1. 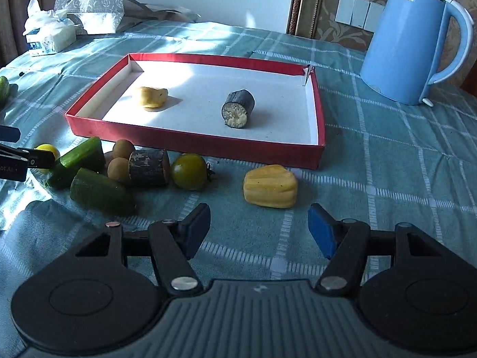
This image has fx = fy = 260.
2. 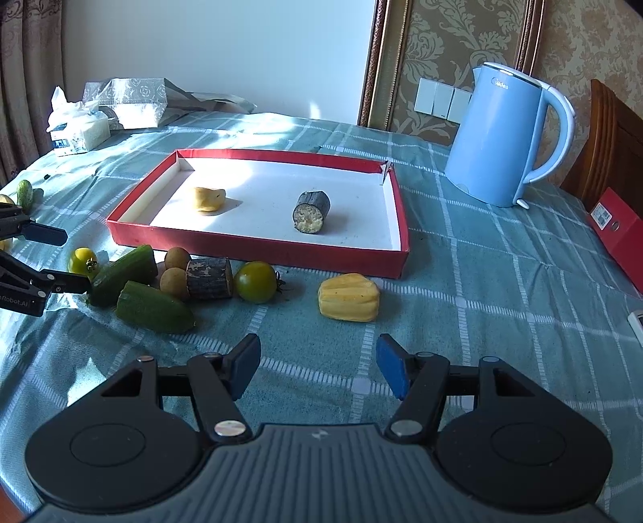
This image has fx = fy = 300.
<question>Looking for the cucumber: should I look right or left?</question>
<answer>Left.</answer>
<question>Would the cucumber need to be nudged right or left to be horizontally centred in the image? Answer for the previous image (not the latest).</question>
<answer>Right.</answer>
